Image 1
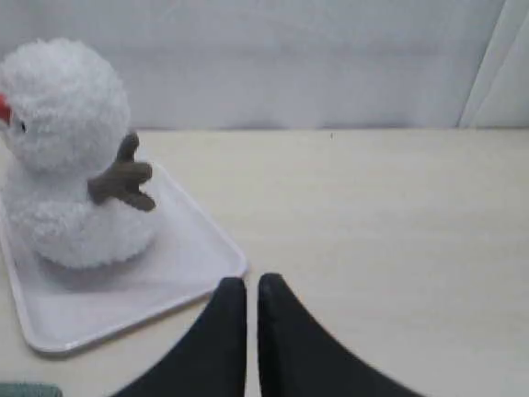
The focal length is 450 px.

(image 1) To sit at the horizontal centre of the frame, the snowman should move right.
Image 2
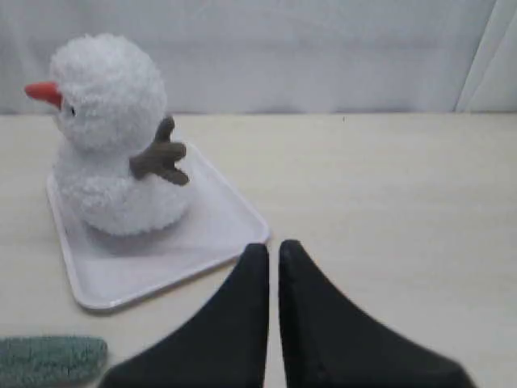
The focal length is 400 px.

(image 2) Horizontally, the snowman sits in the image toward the left.
